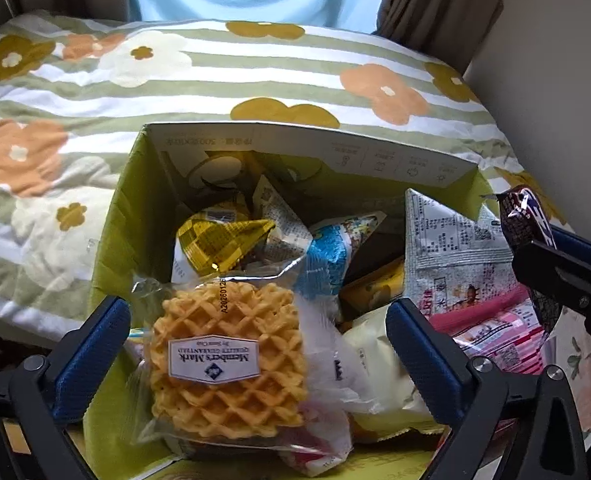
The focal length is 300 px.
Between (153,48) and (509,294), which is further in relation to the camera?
(153,48)

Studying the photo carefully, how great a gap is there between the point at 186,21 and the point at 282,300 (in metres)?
1.094

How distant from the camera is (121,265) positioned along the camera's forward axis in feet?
0.551

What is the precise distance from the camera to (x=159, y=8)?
94.2 centimetres

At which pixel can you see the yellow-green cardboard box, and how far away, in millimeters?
(119, 217), 165 millimeters

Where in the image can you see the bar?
[524, 212]

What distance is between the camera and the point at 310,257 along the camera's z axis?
0.225 metres

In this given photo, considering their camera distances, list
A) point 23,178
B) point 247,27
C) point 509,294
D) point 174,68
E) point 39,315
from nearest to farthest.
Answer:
1. point 509,294
2. point 39,315
3. point 23,178
4. point 174,68
5. point 247,27

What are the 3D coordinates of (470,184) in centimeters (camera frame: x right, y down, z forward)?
(17.6, -5.1, 26.4)

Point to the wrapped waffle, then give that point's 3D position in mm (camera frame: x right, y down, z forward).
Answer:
(227, 355), at (-30, 54, 132)

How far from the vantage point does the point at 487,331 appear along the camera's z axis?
0.519ft

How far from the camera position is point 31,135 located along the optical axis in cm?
46.4

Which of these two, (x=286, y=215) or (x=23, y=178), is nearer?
(x=286, y=215)

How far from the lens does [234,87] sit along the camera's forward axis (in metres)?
0.697

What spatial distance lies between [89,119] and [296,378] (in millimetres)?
733

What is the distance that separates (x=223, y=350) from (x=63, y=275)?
1.454ft

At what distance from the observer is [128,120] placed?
0.583 meters

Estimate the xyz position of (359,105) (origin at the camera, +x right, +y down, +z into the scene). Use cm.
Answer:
(18.3, -36.0, 76.1)

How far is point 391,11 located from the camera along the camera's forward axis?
0.961m

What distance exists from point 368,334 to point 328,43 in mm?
983
